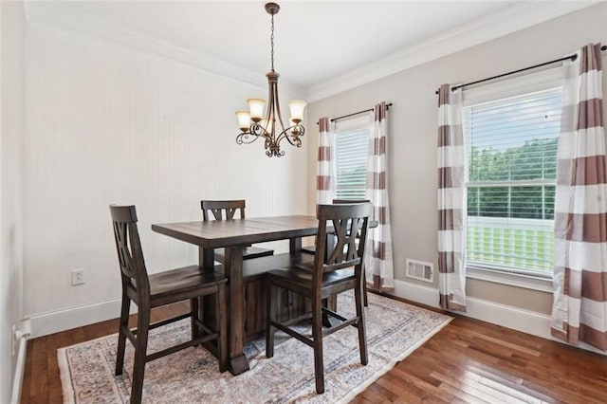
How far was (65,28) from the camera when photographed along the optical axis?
7.74 feet

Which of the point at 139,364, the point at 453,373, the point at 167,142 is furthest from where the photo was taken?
the point at 167,142

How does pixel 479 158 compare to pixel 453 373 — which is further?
pixel 479 158

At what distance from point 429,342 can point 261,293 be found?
1.29 m

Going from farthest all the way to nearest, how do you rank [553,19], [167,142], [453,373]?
[167,142]
[553,19]
[453,373]

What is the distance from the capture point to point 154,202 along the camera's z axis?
285 centimetres

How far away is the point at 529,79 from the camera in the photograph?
2.30 metres

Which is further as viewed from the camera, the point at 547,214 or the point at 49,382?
the point at 547,214

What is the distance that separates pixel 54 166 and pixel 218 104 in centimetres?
165

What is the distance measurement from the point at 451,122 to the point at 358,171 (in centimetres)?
123

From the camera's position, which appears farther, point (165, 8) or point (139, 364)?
point (165, 8)

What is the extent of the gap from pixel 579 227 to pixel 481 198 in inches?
27.9

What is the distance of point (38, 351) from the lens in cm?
203

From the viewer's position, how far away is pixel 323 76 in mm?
3711

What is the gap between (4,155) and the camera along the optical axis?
126 centimetres

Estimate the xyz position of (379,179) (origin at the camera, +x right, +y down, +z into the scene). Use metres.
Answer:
(0.83, -0.24, 3.19)

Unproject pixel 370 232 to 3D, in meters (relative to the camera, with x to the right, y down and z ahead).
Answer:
(0.76, 0.35, 3.33)

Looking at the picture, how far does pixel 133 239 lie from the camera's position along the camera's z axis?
144cm

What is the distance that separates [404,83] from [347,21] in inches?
37.4

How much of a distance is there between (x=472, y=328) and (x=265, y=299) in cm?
172

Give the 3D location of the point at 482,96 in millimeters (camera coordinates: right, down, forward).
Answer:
(1560, -923, 2551)

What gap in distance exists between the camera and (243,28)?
263cm

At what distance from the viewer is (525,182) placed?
7.71 ft
